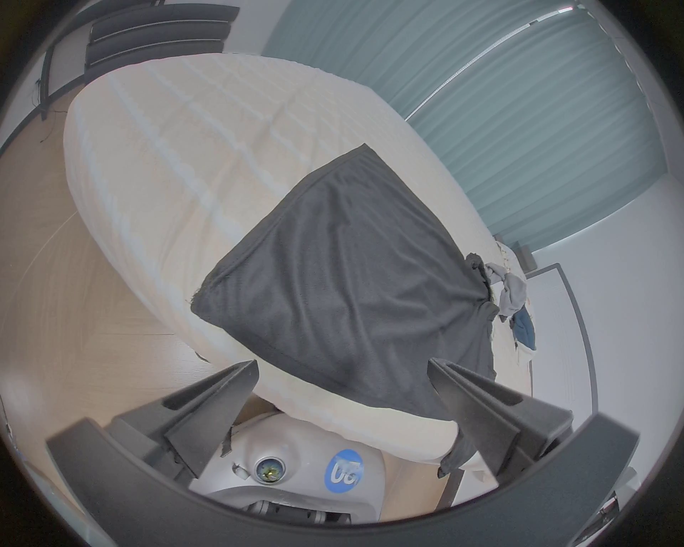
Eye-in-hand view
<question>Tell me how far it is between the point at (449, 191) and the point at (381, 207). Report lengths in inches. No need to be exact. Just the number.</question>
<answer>26</answer>
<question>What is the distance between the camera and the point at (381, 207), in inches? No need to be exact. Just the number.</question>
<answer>11</answer>
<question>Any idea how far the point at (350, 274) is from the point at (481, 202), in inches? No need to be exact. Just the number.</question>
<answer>70</answer>
